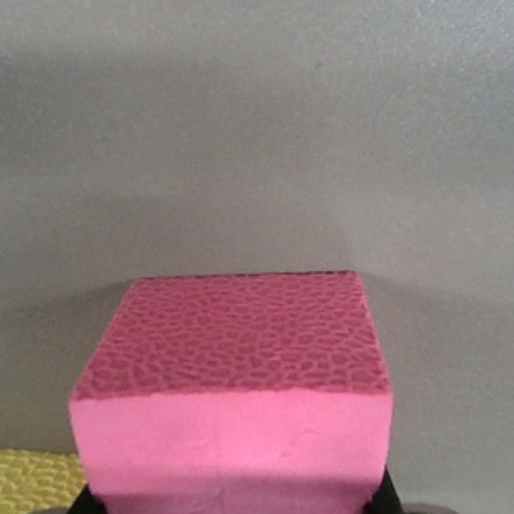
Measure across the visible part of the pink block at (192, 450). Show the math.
True span ≈ 5.8 cm
Endpoints: (79, 450), (386, 450)
Span in the image = 386 − 79 = 307 px
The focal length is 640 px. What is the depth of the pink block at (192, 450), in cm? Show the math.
Distance = focal length × true span ÷ span in the image = 640 × 5.8 ÷ 307 = 12.1 cm
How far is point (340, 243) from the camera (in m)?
0.169
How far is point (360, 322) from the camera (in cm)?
14.5
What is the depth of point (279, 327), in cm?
14.1
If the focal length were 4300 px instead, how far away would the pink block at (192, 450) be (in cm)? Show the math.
Distance = focal length × true span ÷ span in the image = 4300 × 5.8 ÷ 307 = 81.2 cm
